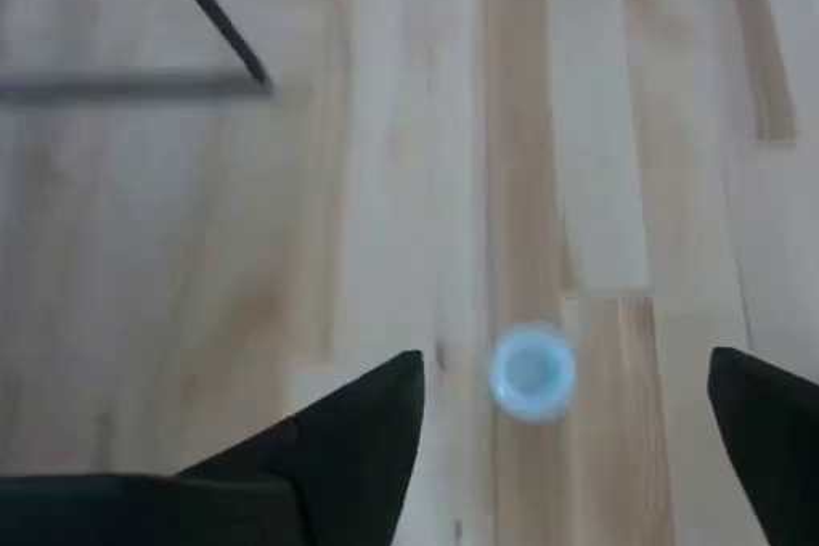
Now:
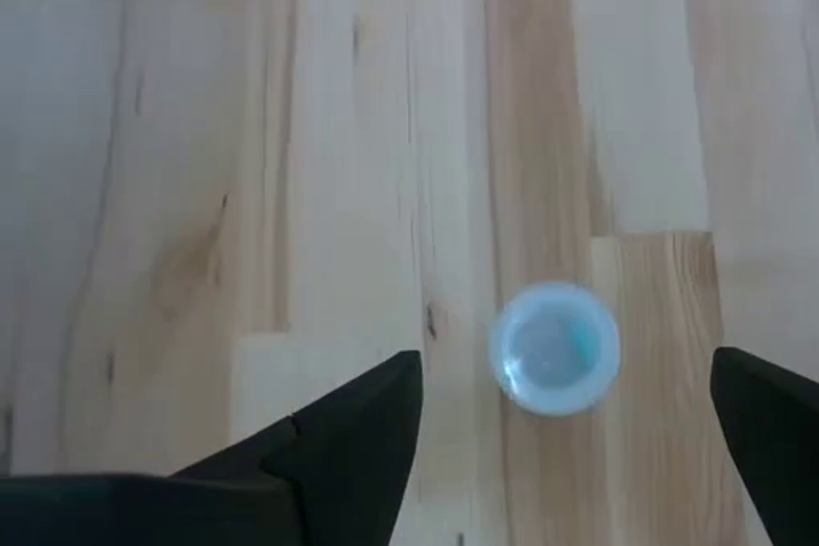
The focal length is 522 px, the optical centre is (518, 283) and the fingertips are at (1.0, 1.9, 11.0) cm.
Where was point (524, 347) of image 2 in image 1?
[513, 369]
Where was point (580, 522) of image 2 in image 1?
[550, 510]
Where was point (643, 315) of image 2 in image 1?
[599, 354]
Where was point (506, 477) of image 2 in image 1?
[494, 474]
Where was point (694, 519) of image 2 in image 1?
[635, 507]
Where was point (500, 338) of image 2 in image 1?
[493, 363]
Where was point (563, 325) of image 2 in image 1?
[539, 354]
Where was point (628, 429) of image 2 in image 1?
[588, 439]
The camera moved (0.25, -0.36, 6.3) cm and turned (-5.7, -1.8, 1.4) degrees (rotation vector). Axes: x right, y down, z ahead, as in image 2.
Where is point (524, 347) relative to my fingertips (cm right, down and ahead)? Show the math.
In image 1: (513, 369)
Lens distortion: small
With the camera's turn undone = (513, 369) rotated by (5.7, 1.8, -1.4) degrees = (531, 316)
Disparity in y = 316 − 347 = -31 px
Pixels from centre = 316 − 283 = 33 px
Depth = (focal length × move down − pixels from centre × move ahead) ÷ disparity = (522 × (-0.36) − 33 × 6.3) ÷ (-31) = (-187.92 − 207.9) ÷ (-31) = -395.82 ÷ (-31) = 12.8 cm
Right of the camera = (x − centre x) × depth ÷ focal length = (524 − 518) × 12.8 ÷ 522 = 0.1 cm
Down from the camera = (y − centre y) × depth ÷ focal length = (347 − 283) × 12.8 ÷ 522 = 1.6 cm
From the fingertips = (right, down, depth) − fingertips = (0.1, 1.6, 12.8) − (1.0, 1.9, 11.0) = (-0.9, -0.3, 1.8) cm
If I closed now, would that point be between the fingertips? no
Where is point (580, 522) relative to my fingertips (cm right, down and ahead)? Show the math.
In image 1: (550, 510)
Lens distortion: small
With the camera's turn undone = (550, 510) rotated by (5.7, 1.8, -1.4) degrees = (570, 450)
Disparity in y = 450 − 522 = -72 px
Pixels from centre = 450 − 283 = 167 px
Depth = (focal length × move down − pixels from centre × move ahead) ÷ disparity = (522 × (-0.36) − 167 × 6.3) ÷ (-72) = (-187.92 − 1052.1) ÷ (-72) = -1240.02 ÷ (-72) = 17.2 cm
Right of the camera = (x − centre x) × depth ÷ focal length = (580 − 518) × 17.2 ÷ 522 = 2.0 cm
Down from the camera = (y − centre y) × depth ÷ focal length = (522 − 283) × 17.2 ÷ 522 = 7.9 cm
From the fingertips = (right, down, depth) − fingertips = (2.0, 7.9, 17.2) − (1.0, 1.9, 11.0) = (1.0, 6.0, 6.2) cm
If I closed now, would that point be between the fingertips? no
